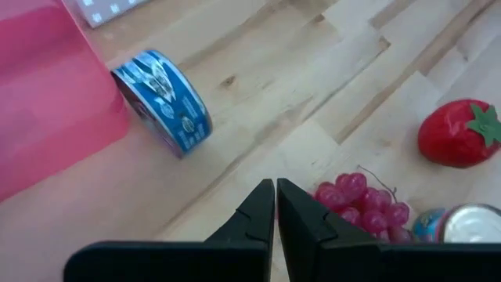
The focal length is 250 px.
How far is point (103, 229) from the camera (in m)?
0.210
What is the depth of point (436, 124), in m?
0.249
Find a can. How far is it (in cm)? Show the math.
Location: (160, 94)
Edges: (132, 59), (199, 142)
Span in the image = sqrt((199 - 132)^2 + (142 - 59)^2) = 107 px
Actual span: about 7.4 cm
Distance = focal length * actual span / span in the image = 250 * 7.4 / 107 = 17.3 cm
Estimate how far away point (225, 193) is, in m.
0.234
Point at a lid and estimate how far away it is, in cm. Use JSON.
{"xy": [472, 226], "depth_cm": 22.0}
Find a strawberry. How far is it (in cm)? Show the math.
Location: (459, 130)
Edges: (459, 100), (459, 167)
Span in the image = 167 - 100 = 67 px
Actual span: about 6.4 cm
Distance = focal length * actual span / span in the image = 250 * 6.4 / 67 = 23.9 cm
